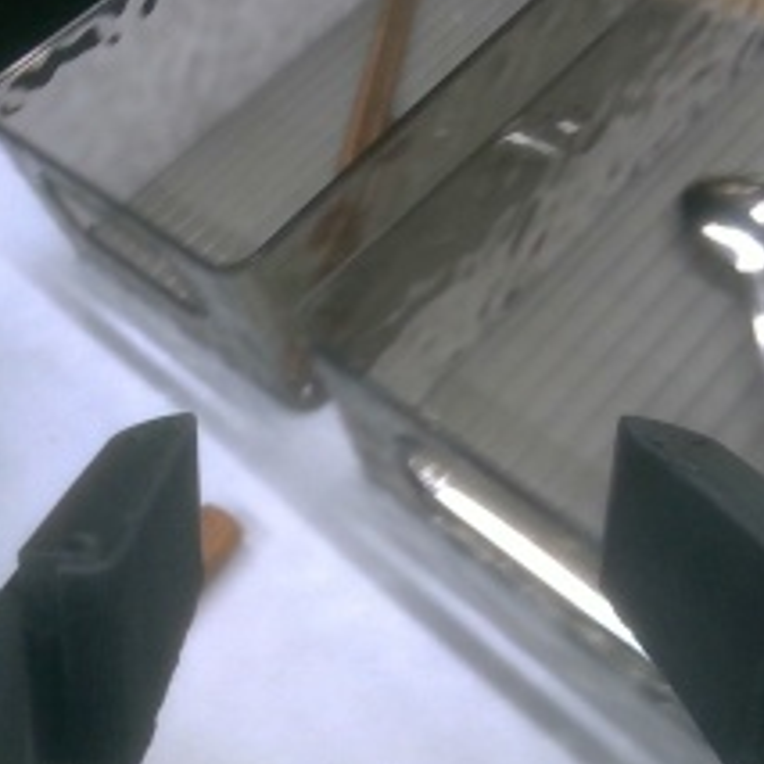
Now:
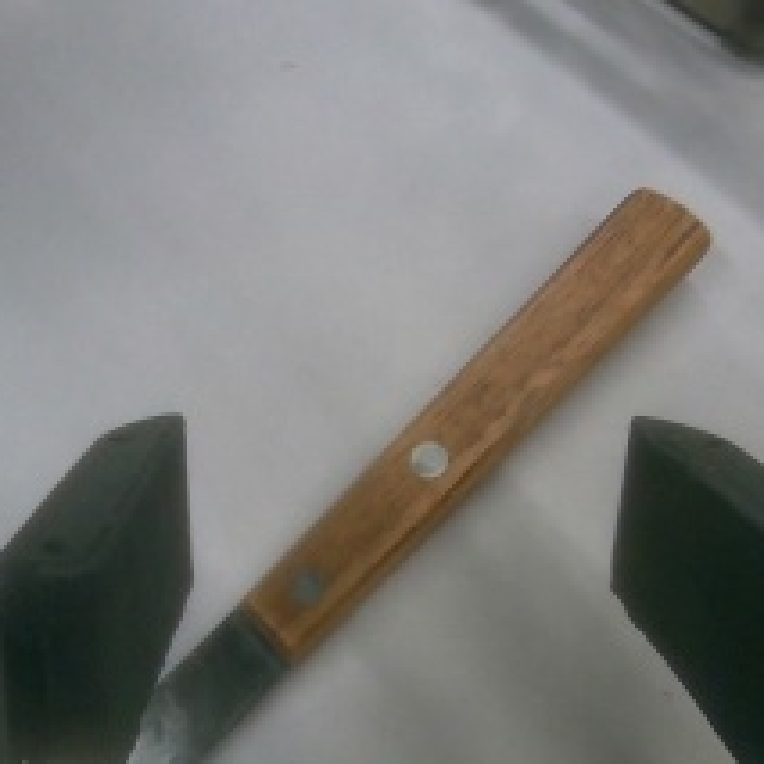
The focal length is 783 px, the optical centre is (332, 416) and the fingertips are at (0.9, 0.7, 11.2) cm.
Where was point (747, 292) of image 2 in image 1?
[280, 548]
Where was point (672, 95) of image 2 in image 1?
[251, 434]
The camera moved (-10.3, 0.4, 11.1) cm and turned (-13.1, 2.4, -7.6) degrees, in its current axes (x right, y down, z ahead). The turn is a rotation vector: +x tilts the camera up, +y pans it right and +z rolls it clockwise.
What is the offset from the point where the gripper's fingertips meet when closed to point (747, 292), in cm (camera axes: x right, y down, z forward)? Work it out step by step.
Match in image 1: (280, 548)
Lens distortion: small
Without the rotation = (280, 548) rotated by (13.1, -2.4, 7.6) degrees = (243, 358)
Disparity in x = 243 - 747 = -504 px
Pixels from centre = 243 - 332 = -89 px
Depth = (focal length * move right - pixels from centre * move ahead) / disparity = (783 * (-10.3) - (-89) * 11.1) / (-504) = (-8064.9 - (-987.9)) / (-504) = -7077 / (-504) = 14.0 cm
Right of the camera = (x - centre x) * depth / focal length = (747 - 332) * 14.0 / 783 = 7.4 cm
Down from the camera = (y - centre y) * depth / focal length = (292 - 416) * 14.0 / 783 = -2.2 cm
From the fingertips = (right, down, depth) - fingertips = (7.4, -2.2, 14.0) - (0.9, 0.7, 11.2) = (6.5, -2.9, 2.8) cm
Is that point where the fingertips would close? no
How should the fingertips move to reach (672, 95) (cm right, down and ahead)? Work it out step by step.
Match in image 1: (251, 434)
Lens distortion: small
Without the rotation = (251, 434) rotated by (13.1, -2.4, 7.6) degrees = (226, 239)
Disparity in x = 226 - 672 = -446 px
Pixels from centre = 226 - 332 = -106 px
Depth = (focal length * move right - pixels from centre * move ahead) / disparity = (783 * (-10.3) - (-106) * 11.1) / (-446) = (-8064.9 - (-1176.6)) / (-446) = -6888.3 / (-446) = 15.4 cm
Right of the camera = (x - centre x) * depth / focal length = (672 - 332) * 15.4 / 783 = 6.7 cm
Down from the camera = (y - centre y) * depth / focal length = (95 - 416) * 15.4 / 783 = -6.3 cm
From the fingertips = (right, down, depth) - fingertips = (6.7, -6.3, 15.4) - (0.9, 0.7, 11.2) = (5.8, -7.0, 4.2) cm
Is that point where the fingertips would close? no
